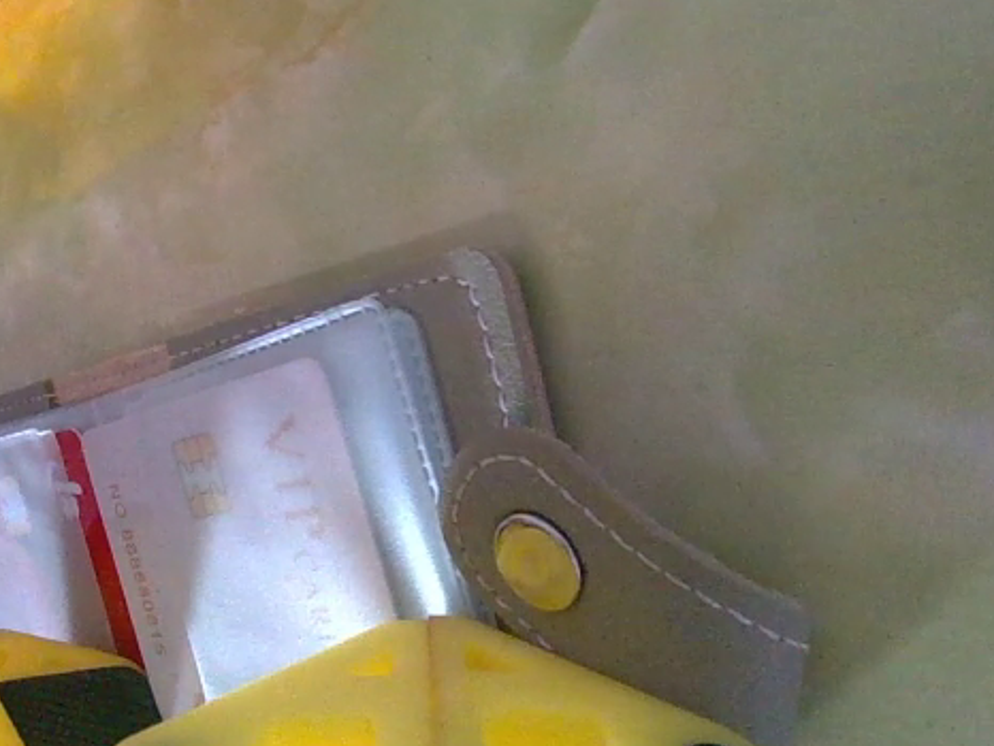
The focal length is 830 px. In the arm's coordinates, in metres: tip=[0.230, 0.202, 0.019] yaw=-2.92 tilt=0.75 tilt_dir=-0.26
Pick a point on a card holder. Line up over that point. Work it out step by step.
Card holder: pixel (500, 335)
Where the gripper would land: (477, 631)
Error right in the picture ≈ 0.005 m
Error up in the picture ≈ 0.037 m
Picture right, in the arm's axes = (cos(yaw), sin(yaw)) = (cos(-2.92), sin(-2.92)) = (-0.976, -0.220)
Picture up, in the arm's axes = (-sin(yaw), cos(yaw)) = (0.220, -0.976)
Move = error right * picture right + error up * picture up = 0.005 * (-0.976, -0.220) + 0.037 * (0.220, -0.976) = (0.003, -0.037) m
New position = tip + move = (0.230, 0.202) + (0.003, -0.037) = (0.233, 0.165) m
Distance to move = sqrt(0.003^2 + (-0.037)^2) = 0.037 m
Lined up already (within 0.02 m)? 0.037 >= 0.02, so no
